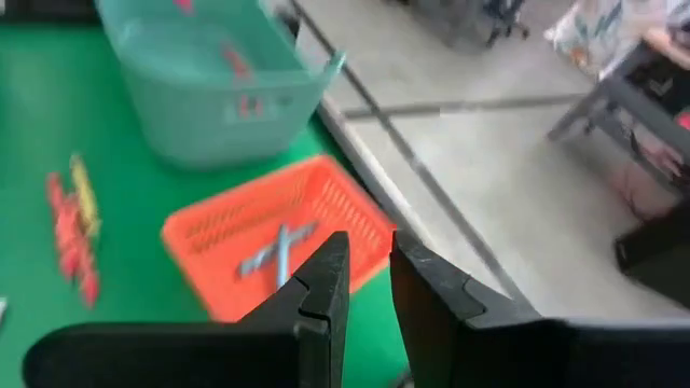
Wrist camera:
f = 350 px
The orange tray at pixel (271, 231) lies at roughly 32.0 centimetres from the camera.
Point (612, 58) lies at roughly 378.1 centimetres from the camera.
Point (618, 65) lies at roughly 229.8 centimetres from the camera.
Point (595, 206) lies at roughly 221.0 centimetres from the camera.
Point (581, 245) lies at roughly 190.4 centimetres from the camera.
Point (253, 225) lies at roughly 30.9 centimetres from the camera.
